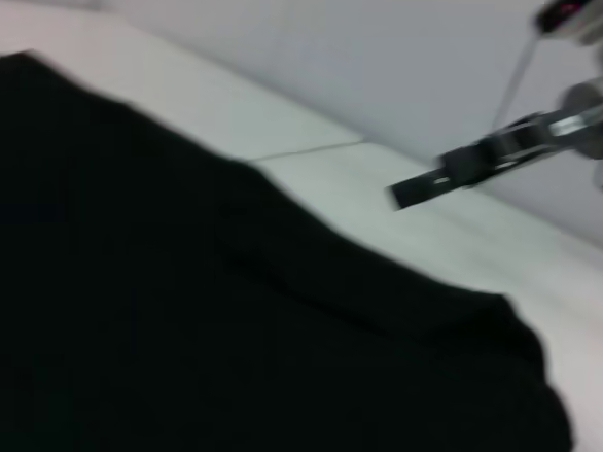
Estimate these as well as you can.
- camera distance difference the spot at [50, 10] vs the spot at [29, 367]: 74.7 cm.
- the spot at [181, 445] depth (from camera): 27.9 cm.
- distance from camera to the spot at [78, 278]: 36.2 cm.
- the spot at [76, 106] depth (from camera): 64.9 cm.
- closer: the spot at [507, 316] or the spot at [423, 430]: The spot at [423, 430].
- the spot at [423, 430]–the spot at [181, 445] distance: 14.1 cm.
